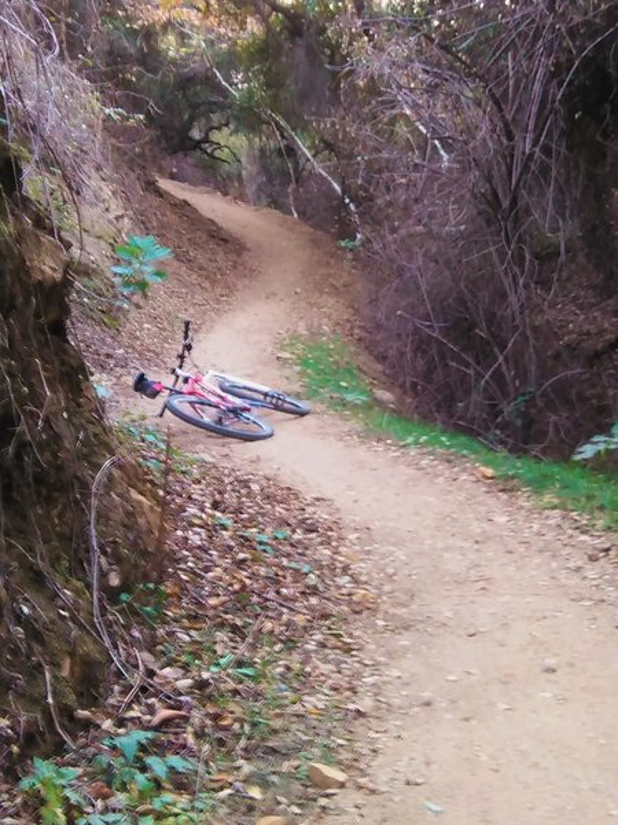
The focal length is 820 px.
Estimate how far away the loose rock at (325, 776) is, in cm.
315.6
